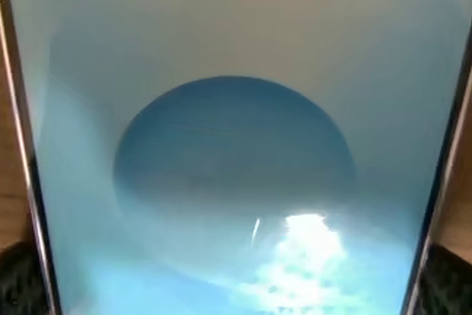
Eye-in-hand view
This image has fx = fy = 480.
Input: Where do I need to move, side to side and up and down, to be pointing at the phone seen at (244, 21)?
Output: Right by 0.2 centimetres, up by 5.2 centimetres
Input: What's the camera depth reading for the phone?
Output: Around 6.9 centimetres
